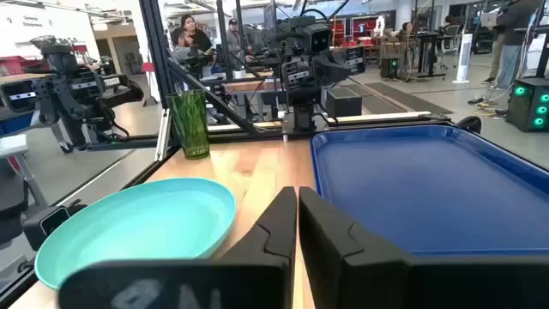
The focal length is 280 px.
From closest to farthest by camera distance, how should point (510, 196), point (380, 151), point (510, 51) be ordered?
point (510, 196) < point (380, 151) < point (510, 51)

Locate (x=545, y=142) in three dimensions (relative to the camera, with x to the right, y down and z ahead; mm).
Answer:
(2407, -111, 2439)

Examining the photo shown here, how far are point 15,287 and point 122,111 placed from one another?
769 mm

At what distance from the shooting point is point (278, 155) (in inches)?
25.81

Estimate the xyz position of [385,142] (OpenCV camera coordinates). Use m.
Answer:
(0.264, -0.030, 0.655)

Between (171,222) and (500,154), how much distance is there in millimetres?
590

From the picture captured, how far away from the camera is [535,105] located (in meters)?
2.670

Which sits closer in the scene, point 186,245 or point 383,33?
point 186,245

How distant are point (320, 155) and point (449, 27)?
5.548 metres

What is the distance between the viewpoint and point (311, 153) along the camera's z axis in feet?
1.960

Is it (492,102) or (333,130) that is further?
(492,102)

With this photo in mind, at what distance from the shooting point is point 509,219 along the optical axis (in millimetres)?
354

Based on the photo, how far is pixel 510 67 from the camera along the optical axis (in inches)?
140.22

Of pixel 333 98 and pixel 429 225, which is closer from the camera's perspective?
pixel 429 225

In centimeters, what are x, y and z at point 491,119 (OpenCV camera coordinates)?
(251.6, -41.3, 318.0)

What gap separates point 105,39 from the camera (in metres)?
4.460

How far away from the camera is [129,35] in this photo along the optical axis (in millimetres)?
4633

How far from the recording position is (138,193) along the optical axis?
0.468m

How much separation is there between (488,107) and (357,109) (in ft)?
7.175

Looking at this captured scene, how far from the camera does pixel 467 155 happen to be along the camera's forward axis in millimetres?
551

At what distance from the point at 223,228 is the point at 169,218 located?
0.113 metres

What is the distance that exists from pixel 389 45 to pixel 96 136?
17.532 ft

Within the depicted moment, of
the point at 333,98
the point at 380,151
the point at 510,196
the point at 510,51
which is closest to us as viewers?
the point at 510,196
